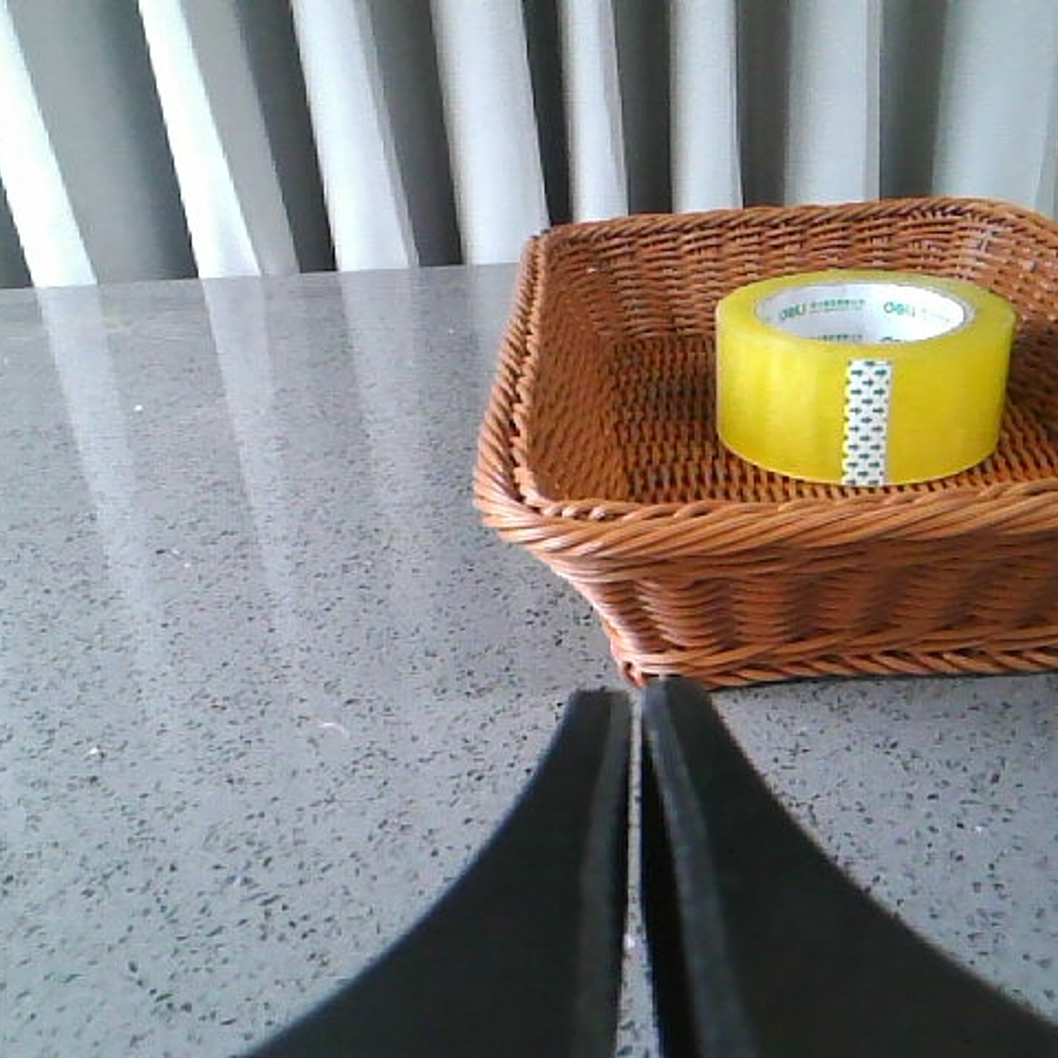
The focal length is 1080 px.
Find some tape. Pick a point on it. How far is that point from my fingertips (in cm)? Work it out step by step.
Where the fingertips would meet: pixel (655, 794), depth ≈ 11.6 cm
Tape: pixel (858, 375), depth ≈ 36.7 cm
Forward = object depth - fingertip depth = 36.7 - 11.6 = 25.1 cm
Right of the fingertips ≈ 6.8 cm
Down from the fingertips ≈ -7.0 cm
Straight-line distance = sqrt(forward^2 + right^2 + down^2) = sqrt(25.1^2 + 6.8^2 + (-7.0)^2) = 26.9 cm
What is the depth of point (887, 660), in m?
0.299
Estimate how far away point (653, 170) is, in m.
0.757
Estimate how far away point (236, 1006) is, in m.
0.223
